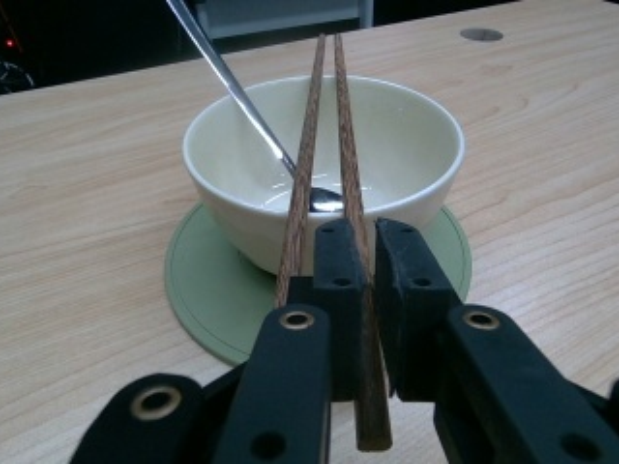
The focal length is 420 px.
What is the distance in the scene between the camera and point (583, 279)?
0.673 ft

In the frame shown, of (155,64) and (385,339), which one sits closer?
(385,339)

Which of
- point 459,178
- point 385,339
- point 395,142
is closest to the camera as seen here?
point 385,339

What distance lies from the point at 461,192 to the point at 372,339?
0.195 m

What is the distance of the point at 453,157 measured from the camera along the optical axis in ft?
0.571

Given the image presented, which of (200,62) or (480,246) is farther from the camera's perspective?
(200,62)

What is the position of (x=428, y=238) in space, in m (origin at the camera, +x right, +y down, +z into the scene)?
(0.064, 0.004, 0.224)

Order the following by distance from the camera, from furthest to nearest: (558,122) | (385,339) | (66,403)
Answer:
(558,122) → (66,403) → (385,339)

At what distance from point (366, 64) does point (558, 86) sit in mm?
179

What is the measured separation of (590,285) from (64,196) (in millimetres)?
305

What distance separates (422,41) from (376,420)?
47.6 centimetres

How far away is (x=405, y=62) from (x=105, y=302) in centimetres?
35.6

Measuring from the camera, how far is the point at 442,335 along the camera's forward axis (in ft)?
0.241

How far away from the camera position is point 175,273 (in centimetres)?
21.2

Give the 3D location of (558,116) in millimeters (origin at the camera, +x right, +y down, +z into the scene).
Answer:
(200, -93, 331)

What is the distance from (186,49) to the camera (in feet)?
5.269

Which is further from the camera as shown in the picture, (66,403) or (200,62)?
(200,62)

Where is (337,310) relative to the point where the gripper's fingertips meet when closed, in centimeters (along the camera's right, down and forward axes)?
(-0.8, 0.7, -3.7)

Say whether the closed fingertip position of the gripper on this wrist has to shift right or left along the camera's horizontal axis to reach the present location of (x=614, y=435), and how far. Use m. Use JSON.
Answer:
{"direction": "right", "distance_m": 0.022}

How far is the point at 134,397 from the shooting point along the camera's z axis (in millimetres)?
58

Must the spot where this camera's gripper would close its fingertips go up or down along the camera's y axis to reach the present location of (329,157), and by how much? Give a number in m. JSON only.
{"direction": "up", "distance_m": 0.050}

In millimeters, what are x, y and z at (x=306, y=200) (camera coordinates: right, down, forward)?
(-1, -10, 127)

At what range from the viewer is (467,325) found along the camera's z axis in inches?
2.69

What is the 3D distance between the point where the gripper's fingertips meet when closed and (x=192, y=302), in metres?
0.111

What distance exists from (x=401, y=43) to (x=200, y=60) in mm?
219

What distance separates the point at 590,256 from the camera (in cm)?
21.7

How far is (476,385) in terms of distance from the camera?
0.194ft
